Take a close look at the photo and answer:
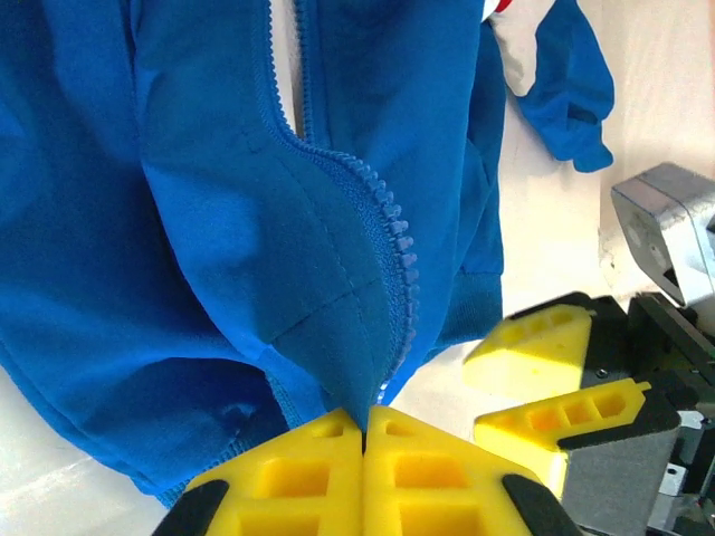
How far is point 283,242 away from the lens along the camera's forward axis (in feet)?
0.35

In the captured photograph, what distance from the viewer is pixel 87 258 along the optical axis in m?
0.12

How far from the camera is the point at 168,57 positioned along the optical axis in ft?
0.38

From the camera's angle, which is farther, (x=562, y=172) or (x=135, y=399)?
(x=562, y=172)

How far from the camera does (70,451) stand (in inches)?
4.97

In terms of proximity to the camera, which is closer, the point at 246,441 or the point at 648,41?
the point at 246,441

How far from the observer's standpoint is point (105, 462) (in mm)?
124

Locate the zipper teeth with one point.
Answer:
(397, 240)

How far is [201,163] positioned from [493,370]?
167mm

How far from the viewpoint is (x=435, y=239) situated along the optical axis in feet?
0.60

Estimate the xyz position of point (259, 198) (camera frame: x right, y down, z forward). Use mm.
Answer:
(-24, -17, 109)

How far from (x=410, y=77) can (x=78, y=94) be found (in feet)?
0.38

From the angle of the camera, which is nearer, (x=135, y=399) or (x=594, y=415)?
(x=135, y=399)

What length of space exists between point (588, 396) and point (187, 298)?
0.15 meters

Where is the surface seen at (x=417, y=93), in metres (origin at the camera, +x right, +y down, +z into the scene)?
(0.024, -0.070, 0.176)

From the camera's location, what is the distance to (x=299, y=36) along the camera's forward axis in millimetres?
178

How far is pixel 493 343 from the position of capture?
0.22 metres

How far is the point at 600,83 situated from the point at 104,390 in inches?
19.01
